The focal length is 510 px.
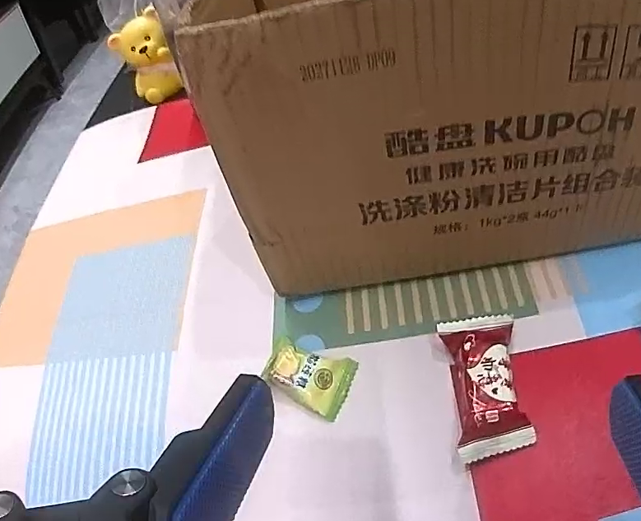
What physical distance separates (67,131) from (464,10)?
4.972 ft

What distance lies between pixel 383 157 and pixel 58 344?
0.785 ft

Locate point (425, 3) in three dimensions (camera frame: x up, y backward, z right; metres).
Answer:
(0.081, -0.142, 0.029)

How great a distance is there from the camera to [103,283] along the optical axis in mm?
316

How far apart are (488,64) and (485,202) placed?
0.225ft

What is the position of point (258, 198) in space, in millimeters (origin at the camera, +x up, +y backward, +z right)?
(25, -209, -26)

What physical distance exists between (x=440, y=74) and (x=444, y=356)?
12.9cm

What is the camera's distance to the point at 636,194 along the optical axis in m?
0.203

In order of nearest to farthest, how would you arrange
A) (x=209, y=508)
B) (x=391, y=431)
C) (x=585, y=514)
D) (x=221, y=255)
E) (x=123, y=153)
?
(x=209, y=508) → (x=585, y=514) → (x=391, y=431) → (x=221, y=255) → (x=123, y=153)

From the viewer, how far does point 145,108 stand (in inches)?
17.72

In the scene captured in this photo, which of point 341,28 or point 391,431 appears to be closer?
point 341,28

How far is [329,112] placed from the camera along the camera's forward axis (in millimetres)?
176

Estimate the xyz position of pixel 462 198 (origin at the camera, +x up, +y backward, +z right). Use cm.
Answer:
(2.6, -20.8, 6.0)

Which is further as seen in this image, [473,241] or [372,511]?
[473,241]

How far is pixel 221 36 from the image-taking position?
15.3cm

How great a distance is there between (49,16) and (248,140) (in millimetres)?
1866

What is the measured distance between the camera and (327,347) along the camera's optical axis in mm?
247

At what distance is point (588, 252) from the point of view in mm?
241

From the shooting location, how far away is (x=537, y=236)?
22.7 cm

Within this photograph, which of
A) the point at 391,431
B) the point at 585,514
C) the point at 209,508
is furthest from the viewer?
the point at 391,431

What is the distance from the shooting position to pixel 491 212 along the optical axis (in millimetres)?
214

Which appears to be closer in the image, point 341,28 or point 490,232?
point 341,28

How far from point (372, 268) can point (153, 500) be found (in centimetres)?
18.0
